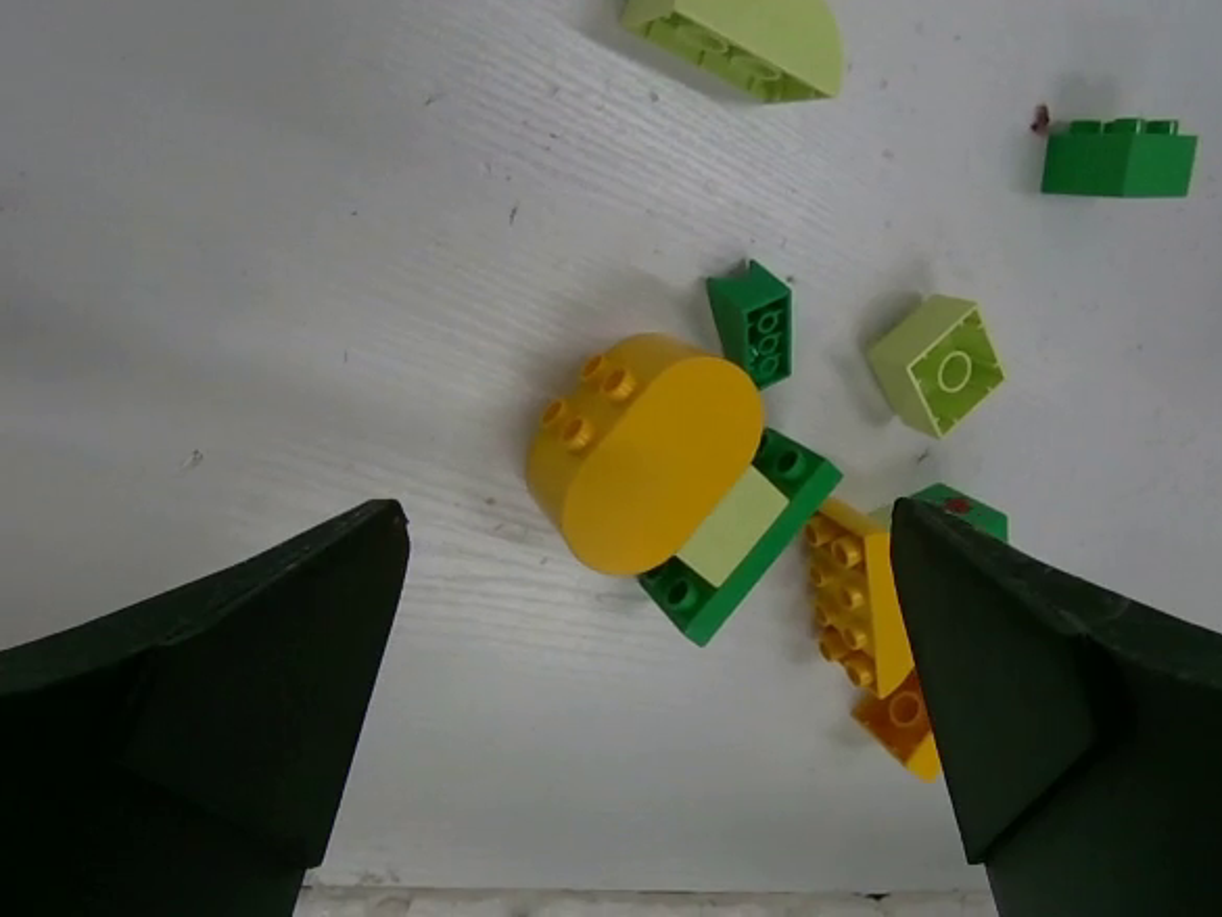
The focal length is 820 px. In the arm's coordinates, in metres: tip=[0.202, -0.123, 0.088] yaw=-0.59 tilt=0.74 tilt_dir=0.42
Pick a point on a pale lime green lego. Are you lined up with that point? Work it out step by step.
Pale lime green lego: pixel (717, 3)
Going straight down, the gripper lands at: (521, 414)
Offset right in the image ≈ 0.039 m
Offset up in the image ≈ 0.097 m
Image right, in the arm's axes = (cos(yaw), sin(yaw)) = (cos(-0.59), sin(-0.59)) = (0.831, -0.556)
Image up, in the arm's axes = (-sin(yaw), cos(yaw)) = (0.556, 0.831)
Move = offset right * image right + offset up * image up = 0.039 * (0.831, -0.556) + 0.097 * (0.556, 0.831) = (0.086, 0.059) m
Target = tip + move = (0.202, -0.123) + (0.086, 0.059) = (0.288, -0.064) m
Length of the move = sqrt(0.086^2 + 0.059^2) = 0.104 m
Lined up (within 0.02 m)? 0.104 >= 0.02, so no
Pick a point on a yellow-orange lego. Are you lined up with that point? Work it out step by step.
Yellow-orange lego: pixel (656, 431)
Going straight down, the gripper lands at: (521, 414)
Offset right in the image ≈ 0.025 m
Offset up in the image ≈ 0.001 m
Image right, in the arm's axes = (cos(yaw), sin(yaw)) = (cos(-0.59), sin(-0.59)) = (0.831, -0.556)
Image up, in the arm's axes = (-sin(yaw), cos(yaw)) = (0.556, 0.831)
Move = offset right * image right + offset up * image up = 0.025 * (0.831, -0.556) + 0.001 * (0.556, 0.831) = (0.021, -0.013) m
Target = tip + move = (0.202, -0.123) + (0.021, -0.013) = (0.223, -0.136) m
Length of the move = sqrt(0.021^2 + (-0.013)^2) = 0.025 m
Lined up (within 0.02 m)? 0.025 >= 0.02, so no
